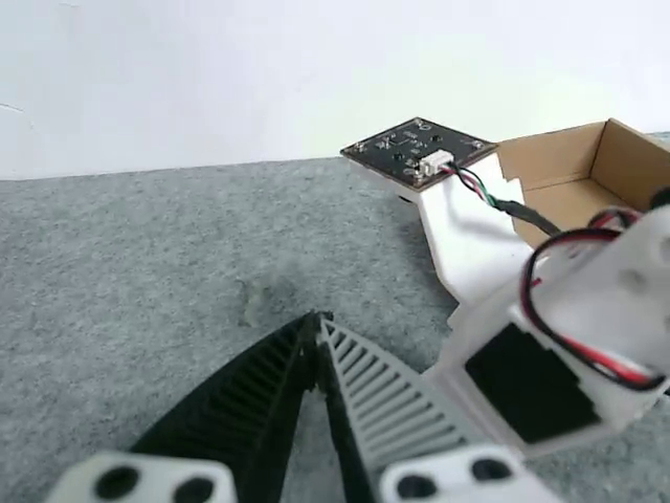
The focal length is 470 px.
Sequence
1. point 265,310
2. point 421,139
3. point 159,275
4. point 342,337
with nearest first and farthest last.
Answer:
1. point 342,337
2. point 421,139
3. point 265,310
4. point 159,275

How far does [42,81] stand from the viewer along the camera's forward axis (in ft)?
1.403

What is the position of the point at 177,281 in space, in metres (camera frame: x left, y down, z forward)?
(0.111, 0.021, 0.331)

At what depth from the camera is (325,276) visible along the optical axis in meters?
0.320

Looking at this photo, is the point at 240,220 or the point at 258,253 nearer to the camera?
the point at 258,253

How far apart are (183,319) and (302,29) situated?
25.7 centimetres

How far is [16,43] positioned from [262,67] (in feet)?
0.701

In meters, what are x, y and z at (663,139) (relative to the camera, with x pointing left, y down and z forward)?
(-0.293, -0.100, 0.423)

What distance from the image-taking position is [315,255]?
33.9cm

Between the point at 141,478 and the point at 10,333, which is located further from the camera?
the point at 10,333

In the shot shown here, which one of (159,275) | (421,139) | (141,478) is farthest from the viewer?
(159,275)

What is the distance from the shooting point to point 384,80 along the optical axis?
41.9cm

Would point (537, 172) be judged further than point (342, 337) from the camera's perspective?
Yes

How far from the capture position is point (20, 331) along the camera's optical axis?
0.304 metres

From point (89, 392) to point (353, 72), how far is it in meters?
0.319

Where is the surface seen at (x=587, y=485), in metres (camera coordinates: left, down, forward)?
(-0.105, 0.098, 0.197)

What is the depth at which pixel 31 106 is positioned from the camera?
44.1cm

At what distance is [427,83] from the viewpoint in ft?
1.377

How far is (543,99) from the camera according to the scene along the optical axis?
0.425 meters

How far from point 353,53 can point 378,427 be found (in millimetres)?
376

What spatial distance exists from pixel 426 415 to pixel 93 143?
46.8 cm

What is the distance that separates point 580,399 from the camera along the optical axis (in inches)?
4.11

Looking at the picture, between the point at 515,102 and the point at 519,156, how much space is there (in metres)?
0.104
